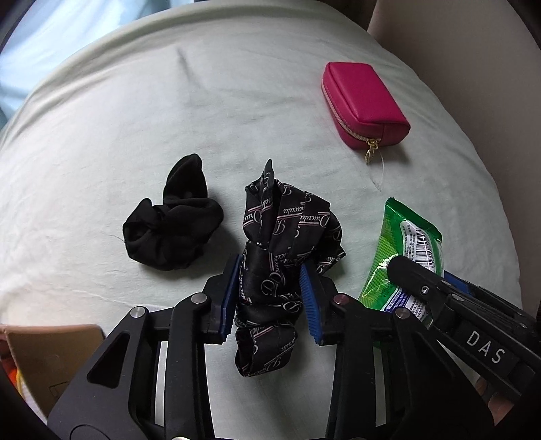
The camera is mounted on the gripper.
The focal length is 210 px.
As seen in the photo, which lies farther from the camera: point (301, 324) or point (413, 135)?
Options: point (301, 324) | point (413, 135)
Answer: point (413, 135)
Can you tell how far point (426, 296) is from the camera?
Options: 8 cm | 4 cm | 2 cm
Answer: 8 cm
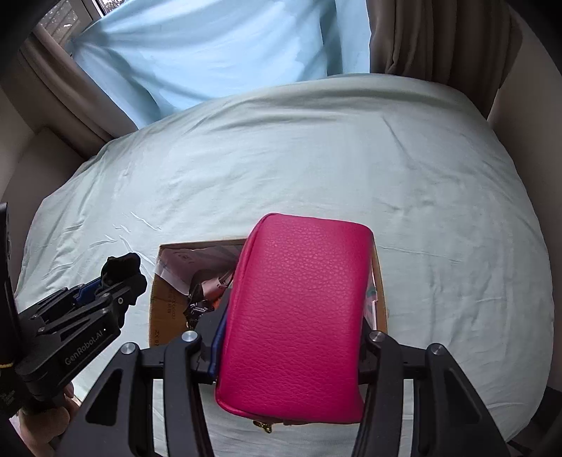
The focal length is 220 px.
As seen in the photo, which lies farther from the camera: point (352, 112) or point (247, 231)?
Options: point (352, 112) | point (247, 231)
Answer: point (352, 112)
Can you tell how far point (397, 170) is from the camera?
Options: 12 cm | 20 cm | 34 cm | 7 cm
Answer: 34 cm
